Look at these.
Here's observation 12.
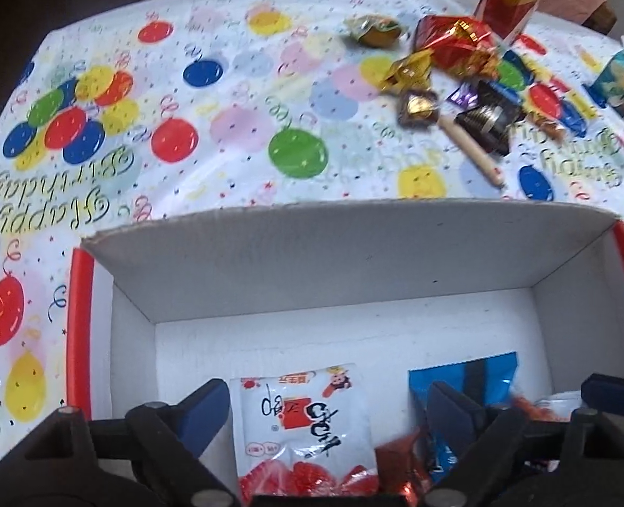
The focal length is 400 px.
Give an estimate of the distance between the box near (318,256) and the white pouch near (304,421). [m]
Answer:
About 0.082 m
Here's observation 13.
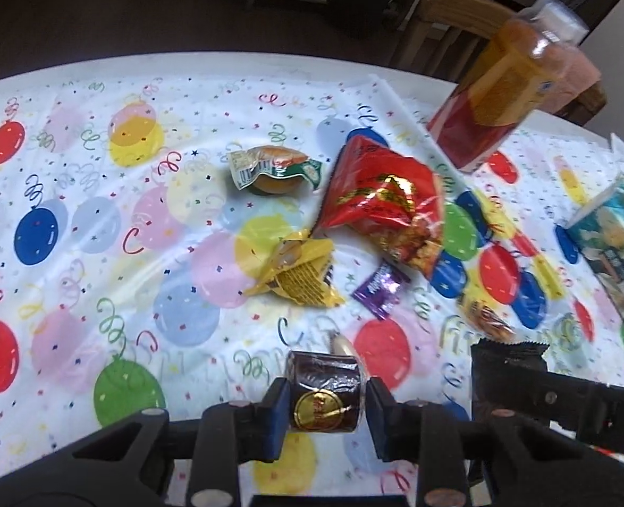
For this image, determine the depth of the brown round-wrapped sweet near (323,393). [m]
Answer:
About 0.144 m
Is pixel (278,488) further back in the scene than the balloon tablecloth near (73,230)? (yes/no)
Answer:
No
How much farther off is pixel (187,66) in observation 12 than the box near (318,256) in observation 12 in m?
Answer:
About 0.153 m
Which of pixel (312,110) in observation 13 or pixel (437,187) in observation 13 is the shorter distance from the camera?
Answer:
Pixel (437,187) in observation 13
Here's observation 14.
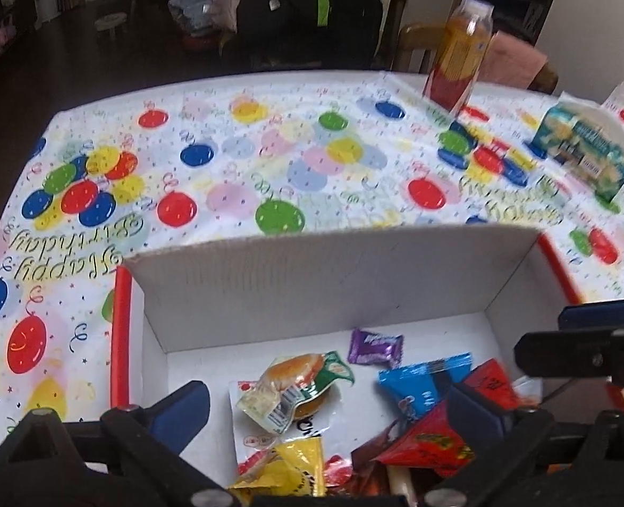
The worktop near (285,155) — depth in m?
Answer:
About 0.437 m
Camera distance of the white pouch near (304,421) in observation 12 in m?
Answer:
About 0.184 m
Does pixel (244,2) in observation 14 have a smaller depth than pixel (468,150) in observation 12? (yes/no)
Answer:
No
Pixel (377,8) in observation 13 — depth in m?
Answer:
About 1.495 m
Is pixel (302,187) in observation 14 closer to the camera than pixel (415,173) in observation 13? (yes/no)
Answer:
No
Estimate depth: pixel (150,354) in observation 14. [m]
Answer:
About 0.229 m
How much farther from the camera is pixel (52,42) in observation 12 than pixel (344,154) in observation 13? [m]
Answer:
0.064 m
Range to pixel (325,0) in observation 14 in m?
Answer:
About 1.591 m
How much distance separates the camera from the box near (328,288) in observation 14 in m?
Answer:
About 0.258 m
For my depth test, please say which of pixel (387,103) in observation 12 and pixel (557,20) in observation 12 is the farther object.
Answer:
Pixel (557,20) in observation 12
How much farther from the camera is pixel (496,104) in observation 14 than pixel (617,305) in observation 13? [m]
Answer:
0.273 m
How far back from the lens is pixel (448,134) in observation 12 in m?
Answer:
About 0.326 m
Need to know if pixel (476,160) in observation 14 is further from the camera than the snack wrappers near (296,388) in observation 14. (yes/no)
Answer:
Yes
